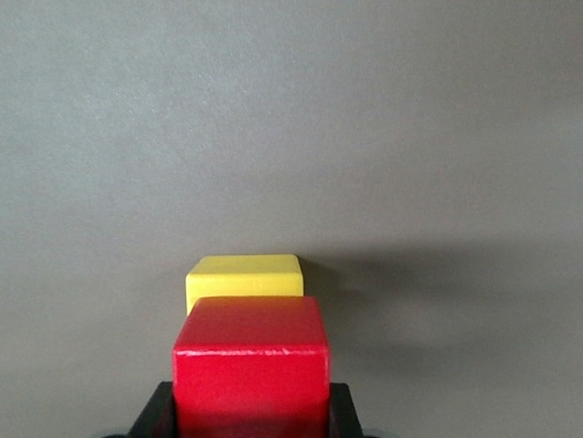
Question: Which is closest to the camera between the yellow cube at (244, 279) and point (453, 350)?
1. point (453, 350) 2. the yellow cube at (244, 279)
Answer: 2

Question: The red block at (251, 376) to the yellow cube at (244, 279), how far?
1. 2.0 inches 2. 1.2 inches 3. 3.3 inches
Answer: 1

Question: How far is point (558, 217) to point (166, 71)?
1. 4.8 inches 2. 8.4 inches
Answer: 2

Question: At what distance from the camera does the red block at (251, 376) appear?
1. 9.4 inches 2. 5.6 inches 3. 26.5 inches 4. 15.8 inches
Answer: 2

